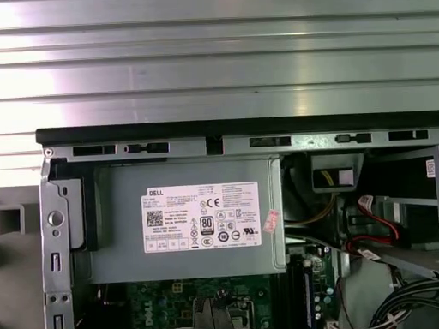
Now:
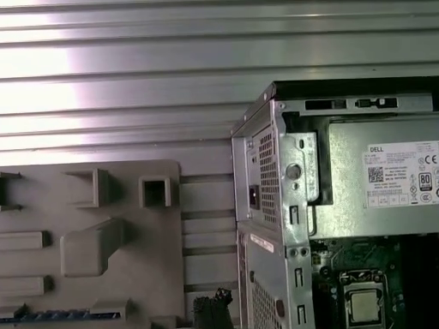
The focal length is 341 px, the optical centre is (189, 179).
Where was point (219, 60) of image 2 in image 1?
[92, 85]
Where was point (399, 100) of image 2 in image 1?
[171, 145]
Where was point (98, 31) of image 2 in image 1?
out of view
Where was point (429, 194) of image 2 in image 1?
[211, 238]
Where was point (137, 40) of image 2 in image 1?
[12, 67]
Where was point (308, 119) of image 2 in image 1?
[75, 165]
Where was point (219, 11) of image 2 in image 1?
[93, 36]
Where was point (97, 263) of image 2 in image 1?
out of view
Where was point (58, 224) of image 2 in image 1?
out of view
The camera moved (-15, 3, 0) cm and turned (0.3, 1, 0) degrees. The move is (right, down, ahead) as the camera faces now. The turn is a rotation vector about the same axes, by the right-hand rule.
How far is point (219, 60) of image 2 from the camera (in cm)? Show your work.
In image 1: (92, 85)
Lens distortion: small
Without the rotation = (92, 85) rotated by (-0.3, -1, 0) degrees = (86, 86)
Disparity in x = 86 - 219 = -133 px
Pixels from centre = 86 - 189 = -103 px
Depth = (focal length * move right - pixels from centre * move ahead) / disparity = (341 * (-15) - (-103) * 0) / (-133) = (-5115 - 0) / (-133) = -5115 / (-133) = 38.5 cm
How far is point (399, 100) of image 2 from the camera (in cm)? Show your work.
In image 1: (171, 145)
Lens distortion: small
Without the rotation = (171, 145) rotated by (-0.3, -1, 0) degrees = (165, 147)
Disparity in x = 165 - 399 = -234 px
Pixels from centre = 165 - 189 = -24 px
Depth = (focal length * move right - pixels from centre * move ahead) / disparity = (341 * (-15) - (-24) * 0) / (-234) = (-5115 - 0) / (-234) = -5115 / (-234) = 21.9 cm
